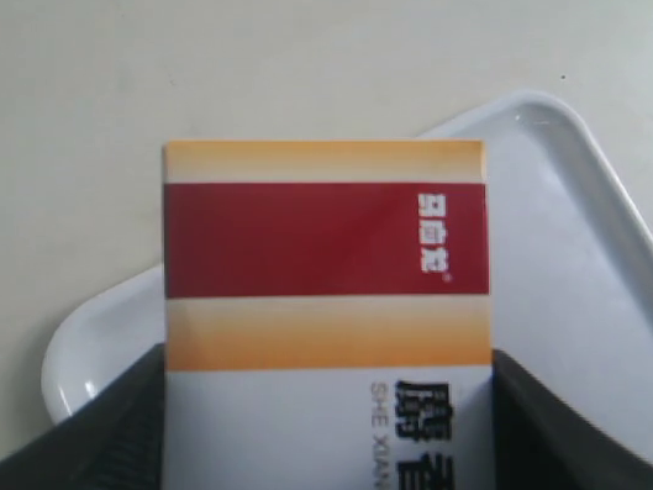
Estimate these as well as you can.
Query: Which is further off, the spot at (472,114) or the spot at (246,367)?
Result: The spot at (472,114)
Query: The spot at (422,51) — depth?
Result: 290 mm
Query: I'd like to know which is nearer the camera: the spot at (361,45) or the spot at (267,444).
Result: The spot at (267,444)
Query: In this picture, how far from the camera is the spot at (363,443)?
Result: 102 mm
Query: How far does the spot at (210,409) lie from the point of view of this shot?
Result: 101 mm
